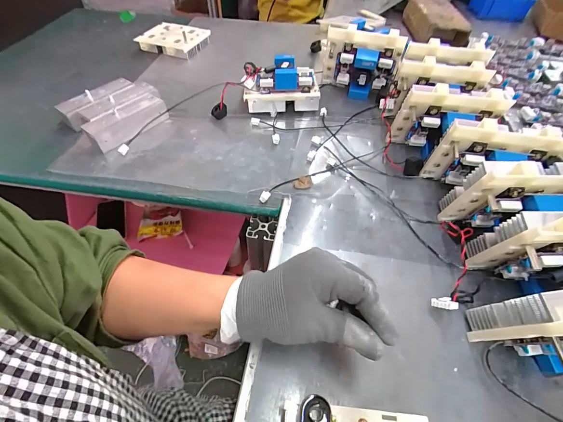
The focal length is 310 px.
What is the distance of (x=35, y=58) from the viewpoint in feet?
2.294

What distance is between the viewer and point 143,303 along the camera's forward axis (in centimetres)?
28.9

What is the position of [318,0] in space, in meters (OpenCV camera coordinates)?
(0.135, -0.764, 1.111)

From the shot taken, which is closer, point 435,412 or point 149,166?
point 435,412

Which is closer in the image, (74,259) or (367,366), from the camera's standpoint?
(74,259)

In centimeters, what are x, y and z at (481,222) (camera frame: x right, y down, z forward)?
(23.6, 1.4, 36.2)

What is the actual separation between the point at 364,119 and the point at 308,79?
0.117m

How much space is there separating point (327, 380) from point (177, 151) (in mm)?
374

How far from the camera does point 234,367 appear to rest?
1000mm

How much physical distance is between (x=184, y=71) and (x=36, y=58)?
363 mm

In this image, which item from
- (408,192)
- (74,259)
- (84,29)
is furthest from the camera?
(84,29)

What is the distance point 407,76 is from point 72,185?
50.9 centimetres

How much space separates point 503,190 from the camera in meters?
0.319

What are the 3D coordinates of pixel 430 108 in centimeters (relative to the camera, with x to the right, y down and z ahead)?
(19.7, -13.6, 40.5)

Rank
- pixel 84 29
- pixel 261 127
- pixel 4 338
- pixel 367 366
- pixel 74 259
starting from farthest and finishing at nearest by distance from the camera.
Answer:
pixel 84 29 → pixel 261 127 → pixel 367 366 → pixel 74 259 → pixel 4 338

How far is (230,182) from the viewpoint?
17.13 inches

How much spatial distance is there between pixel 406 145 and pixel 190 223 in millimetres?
632

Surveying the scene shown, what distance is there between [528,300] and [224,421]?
1.283 feet

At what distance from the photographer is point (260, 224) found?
1.354 feet

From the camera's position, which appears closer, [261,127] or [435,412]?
[435,412]

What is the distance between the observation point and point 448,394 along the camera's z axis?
0.272 meters

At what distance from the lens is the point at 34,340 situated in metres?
0.179

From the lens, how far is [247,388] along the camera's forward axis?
0.902 feet
